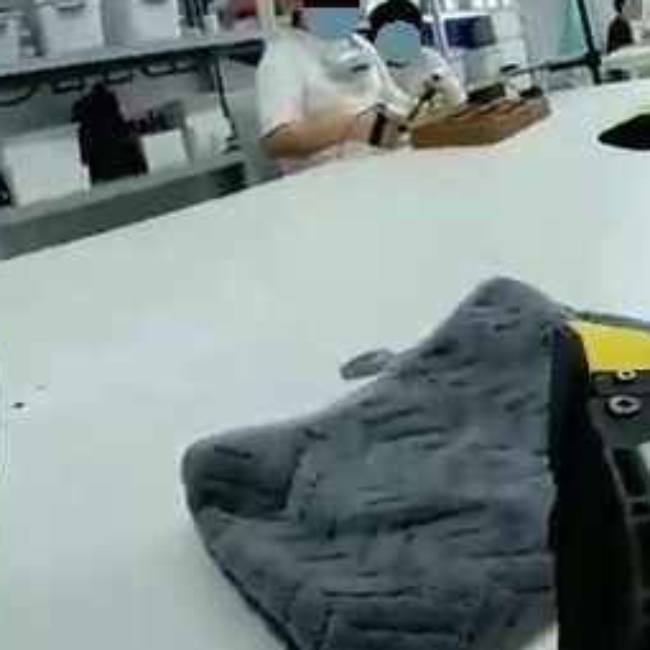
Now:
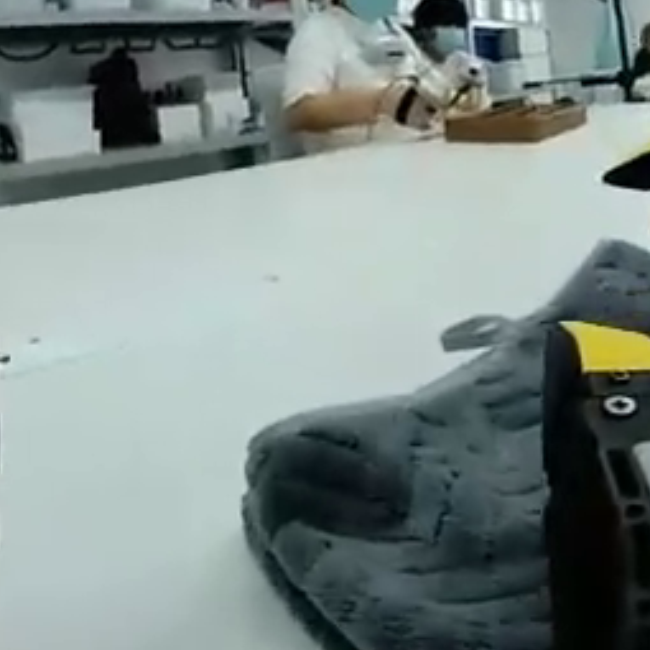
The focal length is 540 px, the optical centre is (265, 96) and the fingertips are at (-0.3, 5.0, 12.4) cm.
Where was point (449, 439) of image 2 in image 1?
[330, 450]
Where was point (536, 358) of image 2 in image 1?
[414, 385]
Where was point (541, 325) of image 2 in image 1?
[421, 354]
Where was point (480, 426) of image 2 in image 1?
[357, 441]
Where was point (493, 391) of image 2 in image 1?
[374, 412]
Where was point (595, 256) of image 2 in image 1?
[474, 294]
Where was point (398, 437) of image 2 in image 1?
[288, 449]
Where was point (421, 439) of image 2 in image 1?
[308, 450]
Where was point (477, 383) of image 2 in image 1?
[360, 406]
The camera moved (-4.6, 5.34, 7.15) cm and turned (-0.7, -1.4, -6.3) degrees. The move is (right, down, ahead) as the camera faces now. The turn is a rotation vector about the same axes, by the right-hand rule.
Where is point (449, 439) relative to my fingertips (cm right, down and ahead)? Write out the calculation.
Match in image 1: (330, 450)
Lens distortion: too large to triangulate
Depth by eye ≈ 15.0 cm
Right of the camera ≈ 6.3 cm
Down from the camera ≈ 11.8 cm
Offset = (right, down, depth) - fingertips = (6.3, 11.8, 15.0) - (-0.3, 5.0, 12.4) = (6.6, 6.8, 2.6) cm
Is that point where the fingertips would close? no
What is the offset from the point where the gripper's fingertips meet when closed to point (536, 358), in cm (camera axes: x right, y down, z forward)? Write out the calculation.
Match in image 1: (414, 385)
Lens distortion: too large to triangulate
Depth by eye ≈ 18.9 cm
Right of the camera ≈ 11.5 cm
Down from the camera ≈ 11.1 cm
Offset = (right, down, depth) - fingertips = (11.5, 11.1, 18.9) - (-0.3, 5.0, 12.4) = (11.8, 6.1, 6.5) cm
Is that point where the fingertips would close? no
